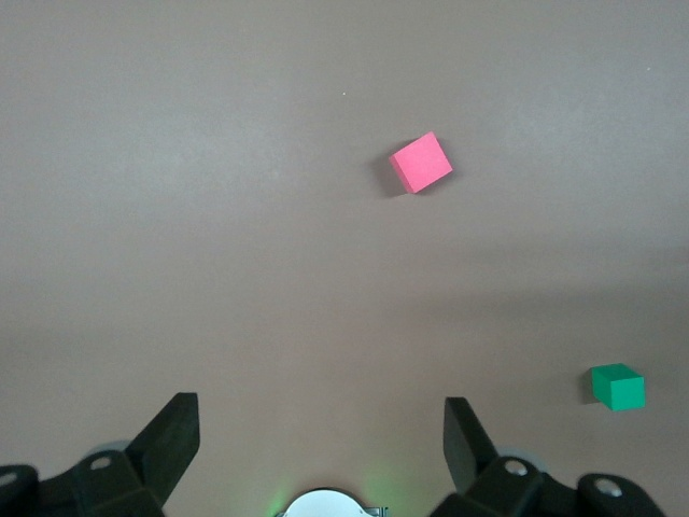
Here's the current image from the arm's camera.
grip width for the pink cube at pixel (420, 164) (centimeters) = 6
